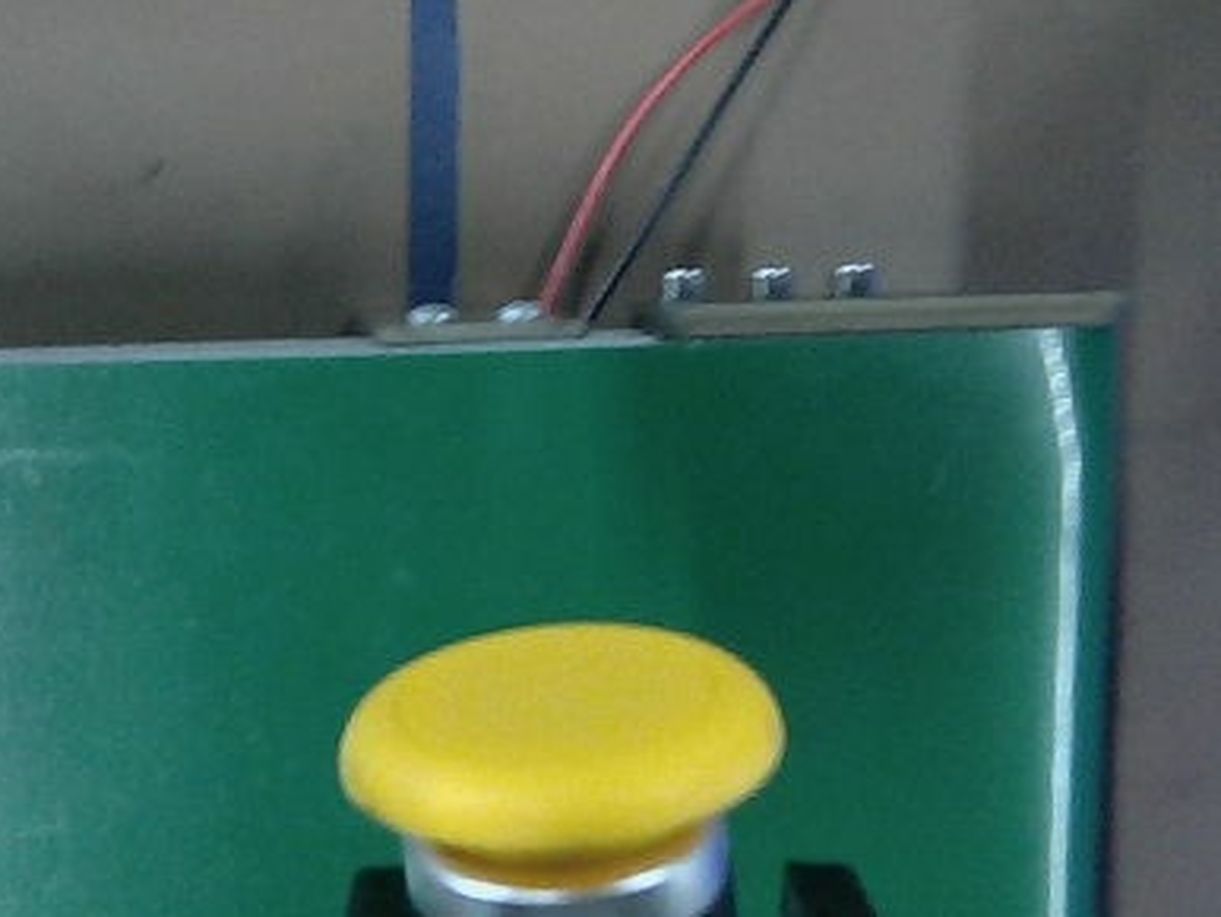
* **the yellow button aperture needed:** 4.4 centimetres
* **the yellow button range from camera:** 14.2 centimetres
